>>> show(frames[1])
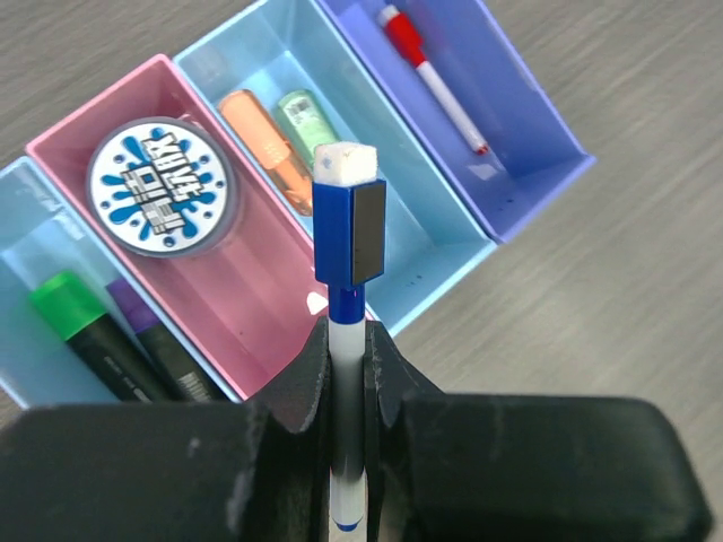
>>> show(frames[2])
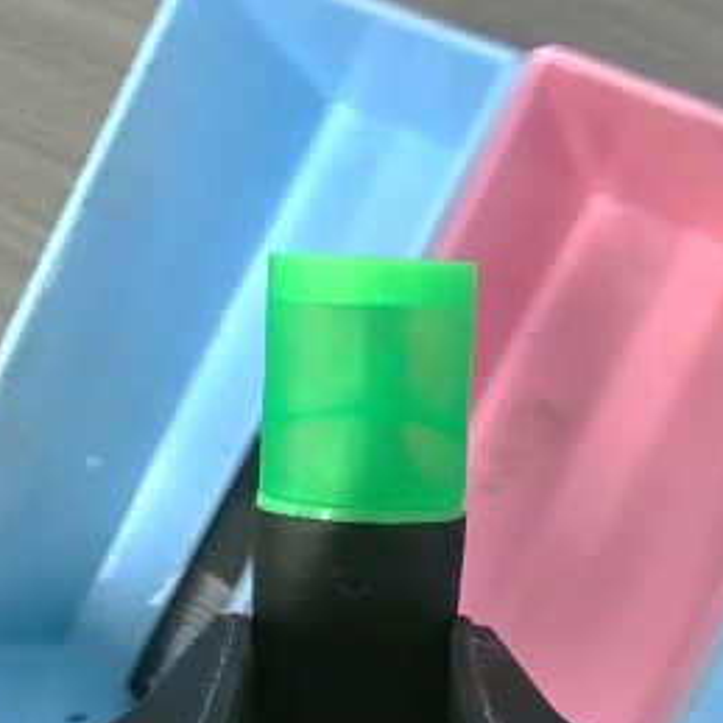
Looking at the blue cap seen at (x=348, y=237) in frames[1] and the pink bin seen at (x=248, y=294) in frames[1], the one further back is the pink bin.
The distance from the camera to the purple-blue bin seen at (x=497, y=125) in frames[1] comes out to 28.4 centimetres.
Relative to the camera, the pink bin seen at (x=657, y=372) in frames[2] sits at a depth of 24.9 centimetres.
